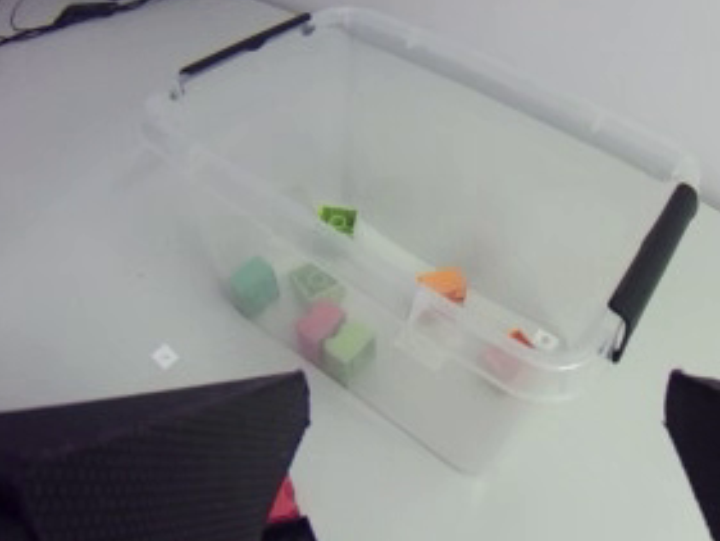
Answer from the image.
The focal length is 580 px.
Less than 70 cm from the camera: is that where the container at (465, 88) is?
Yes.
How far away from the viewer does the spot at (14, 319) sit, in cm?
43.1 cm.
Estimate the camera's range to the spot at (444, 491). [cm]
34.5 cm.
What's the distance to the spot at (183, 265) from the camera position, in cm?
47.2 cm.
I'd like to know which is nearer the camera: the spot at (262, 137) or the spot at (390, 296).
The spot at (390, 296).
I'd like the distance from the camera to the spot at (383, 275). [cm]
22.8 cm.
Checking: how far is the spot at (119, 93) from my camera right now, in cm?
65.2 cm.
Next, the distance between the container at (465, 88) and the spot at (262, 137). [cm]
14.4 cm.
